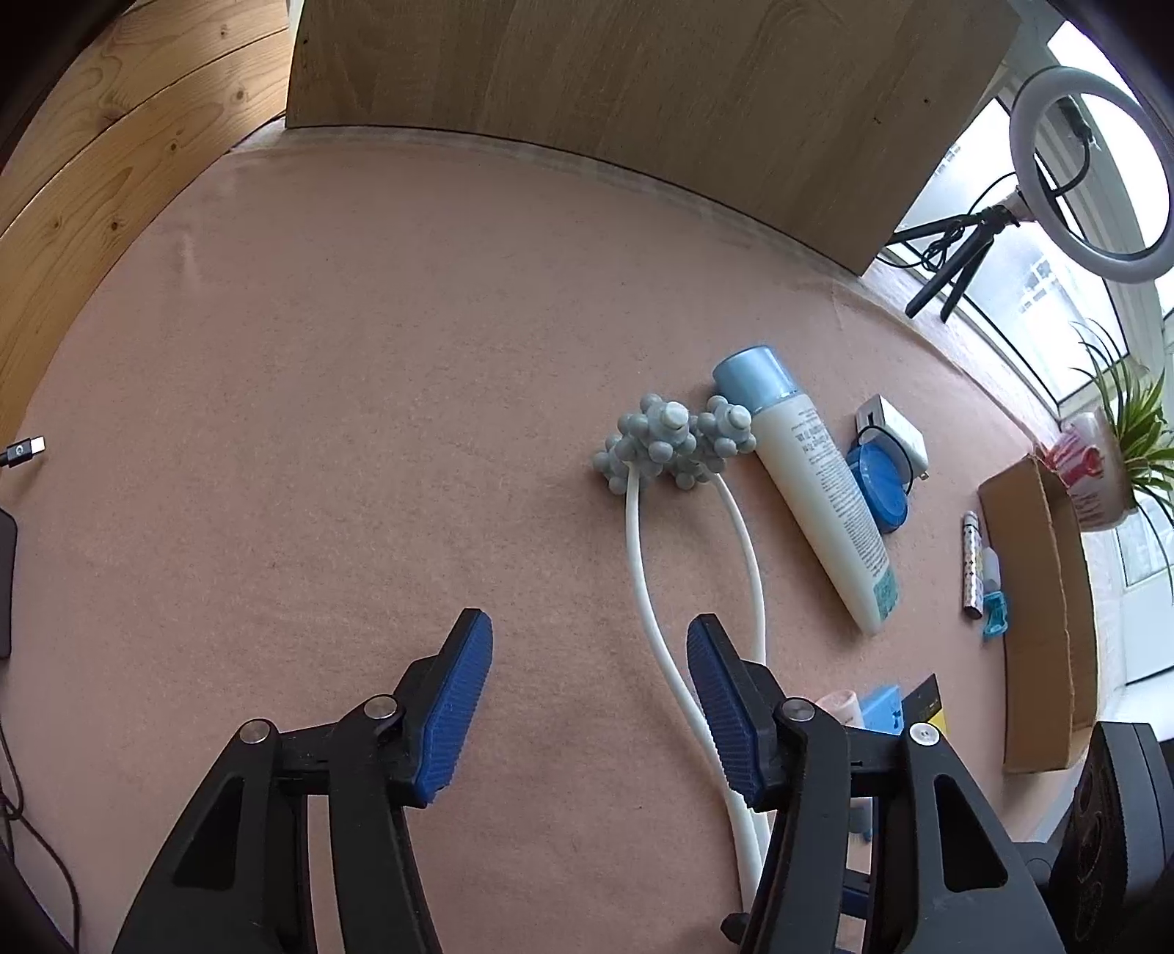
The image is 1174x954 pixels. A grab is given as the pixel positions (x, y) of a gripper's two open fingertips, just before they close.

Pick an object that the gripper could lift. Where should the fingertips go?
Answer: [[588, 469], [739, 471]]

